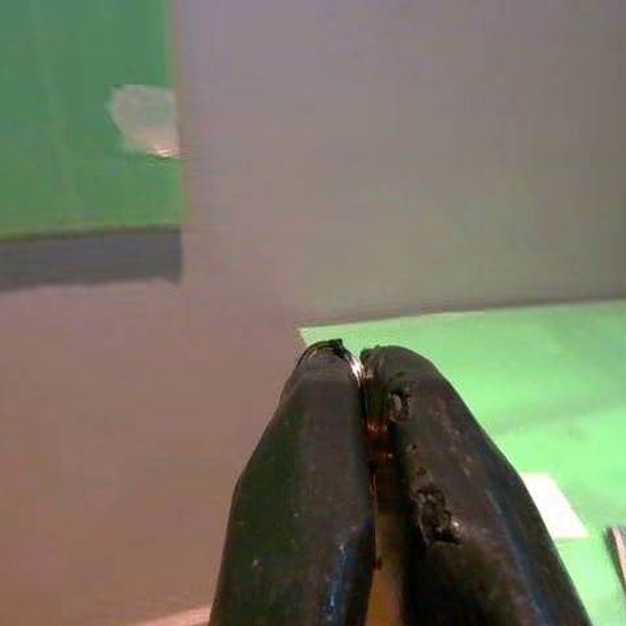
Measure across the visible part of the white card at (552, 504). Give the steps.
True size ≈ 5.1 cm
Edges: (533, 472), (572, 538)
Apparent size = sqrt((572 - 533)^2 + (538 - 472)^2) = 77 px
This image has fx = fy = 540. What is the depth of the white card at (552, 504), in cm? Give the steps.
Distance = focal length * true size / apparent size = 540 * 5.1 / 77 = 35.8 cm
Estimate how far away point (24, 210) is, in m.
0.378
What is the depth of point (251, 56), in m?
0.379
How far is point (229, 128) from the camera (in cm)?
40.3
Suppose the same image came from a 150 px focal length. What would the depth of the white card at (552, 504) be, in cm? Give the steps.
Distance = focal length * true size / apparent size = 150 * 5.1 / 77 = 9.9 cm
